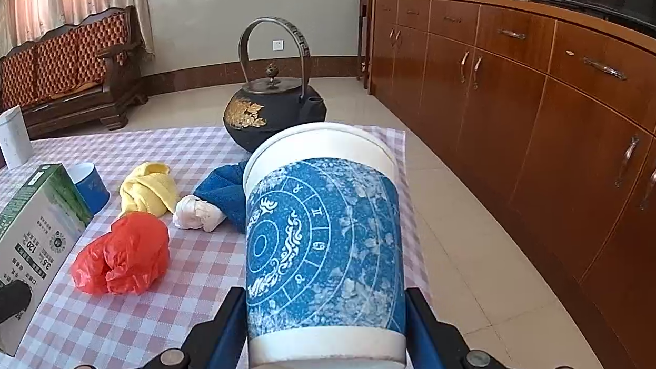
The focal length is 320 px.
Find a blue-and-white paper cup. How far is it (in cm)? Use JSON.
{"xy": [324, 258], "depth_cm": 9.6}
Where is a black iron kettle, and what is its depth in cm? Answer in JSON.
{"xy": [272, 116], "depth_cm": 39.7}
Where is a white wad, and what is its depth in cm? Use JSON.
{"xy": [196, 213], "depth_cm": 29.7}
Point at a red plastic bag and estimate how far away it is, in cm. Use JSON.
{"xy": [125, 253], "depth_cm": 22.8}
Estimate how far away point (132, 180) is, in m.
0.328
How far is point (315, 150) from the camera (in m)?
0.117
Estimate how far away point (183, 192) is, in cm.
38.4
